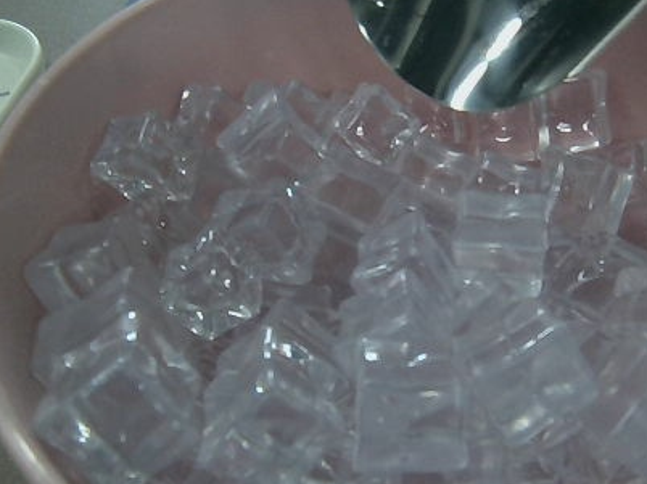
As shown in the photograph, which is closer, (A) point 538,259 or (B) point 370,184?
(A) point 538,259

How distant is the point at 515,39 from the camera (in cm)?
16.1

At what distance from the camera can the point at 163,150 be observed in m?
0.203

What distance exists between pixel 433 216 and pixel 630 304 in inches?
2.30

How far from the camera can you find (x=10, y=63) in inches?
13.74

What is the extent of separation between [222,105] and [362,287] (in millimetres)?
71

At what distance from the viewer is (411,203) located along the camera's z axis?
211 mm

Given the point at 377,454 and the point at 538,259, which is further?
the point at 538,259

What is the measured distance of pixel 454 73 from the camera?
171 millimetres

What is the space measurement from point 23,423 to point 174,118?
0.363ft

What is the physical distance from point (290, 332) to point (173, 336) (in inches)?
1.03

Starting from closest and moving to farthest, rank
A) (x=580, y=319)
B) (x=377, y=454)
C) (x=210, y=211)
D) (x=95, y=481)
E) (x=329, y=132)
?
(x=95, y=481)
(x=377, y=454)
(x=580, y=319)
(x=210, y=211)
(x=329, y=132)

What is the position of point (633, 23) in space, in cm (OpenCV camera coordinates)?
(8.9, -6.3, 21.1)

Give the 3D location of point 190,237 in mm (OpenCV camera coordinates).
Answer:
(-34, -1, 199)

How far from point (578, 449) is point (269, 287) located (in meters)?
0.085

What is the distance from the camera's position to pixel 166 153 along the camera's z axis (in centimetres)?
20.2

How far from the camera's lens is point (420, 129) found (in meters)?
0.234

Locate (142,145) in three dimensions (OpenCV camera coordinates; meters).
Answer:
(-0.047, -0.025, 0.203)

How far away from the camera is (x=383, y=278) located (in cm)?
19.2

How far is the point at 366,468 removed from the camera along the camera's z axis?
0.519 ft

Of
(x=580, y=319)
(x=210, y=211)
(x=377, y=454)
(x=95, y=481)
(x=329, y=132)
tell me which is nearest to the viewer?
(x=95, y=481)

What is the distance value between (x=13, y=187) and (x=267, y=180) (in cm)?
6.4

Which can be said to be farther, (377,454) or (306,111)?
(306,111)
